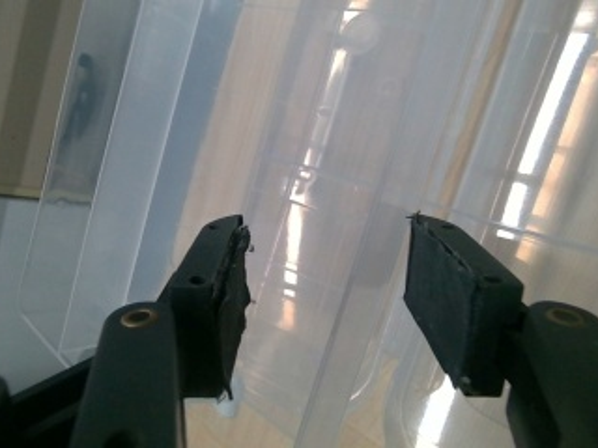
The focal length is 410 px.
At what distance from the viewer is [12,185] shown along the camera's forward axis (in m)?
1.115

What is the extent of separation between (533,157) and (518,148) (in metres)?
0.010

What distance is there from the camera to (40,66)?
108.4 centimetres

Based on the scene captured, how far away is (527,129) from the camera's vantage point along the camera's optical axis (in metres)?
0.248

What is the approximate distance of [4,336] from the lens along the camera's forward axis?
119.8 cm

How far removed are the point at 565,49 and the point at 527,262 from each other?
12.6 centimetres

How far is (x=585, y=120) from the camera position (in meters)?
0.233

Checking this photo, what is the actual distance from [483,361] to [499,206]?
7.92 inches

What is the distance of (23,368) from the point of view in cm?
127.4

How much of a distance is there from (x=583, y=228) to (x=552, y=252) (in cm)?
2.1

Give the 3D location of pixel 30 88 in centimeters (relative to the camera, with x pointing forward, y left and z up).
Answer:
(108.1, 73.6, 37.2)

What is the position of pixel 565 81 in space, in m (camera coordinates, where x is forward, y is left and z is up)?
(0.239, -0.155, 0.083)

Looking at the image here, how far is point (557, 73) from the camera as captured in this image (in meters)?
0.241

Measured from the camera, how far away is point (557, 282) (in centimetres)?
23.5

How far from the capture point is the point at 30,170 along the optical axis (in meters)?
1.139

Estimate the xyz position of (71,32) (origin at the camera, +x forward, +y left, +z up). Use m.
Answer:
(1.119, 0.643, 0.542)

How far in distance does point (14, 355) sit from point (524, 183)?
4.899 feet
